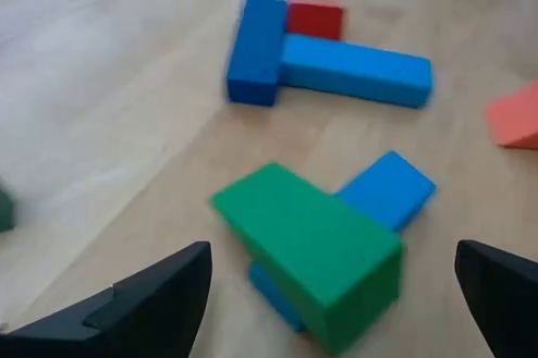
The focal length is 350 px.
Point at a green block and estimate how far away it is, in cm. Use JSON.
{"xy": [328, 254], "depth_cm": 9.4}
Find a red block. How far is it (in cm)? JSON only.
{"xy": [315, 16], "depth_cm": 18.1}
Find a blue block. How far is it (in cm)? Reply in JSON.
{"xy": [328, 65], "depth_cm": 17.0}
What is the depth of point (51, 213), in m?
0.128
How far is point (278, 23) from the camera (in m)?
0.184
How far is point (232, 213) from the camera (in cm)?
11.3
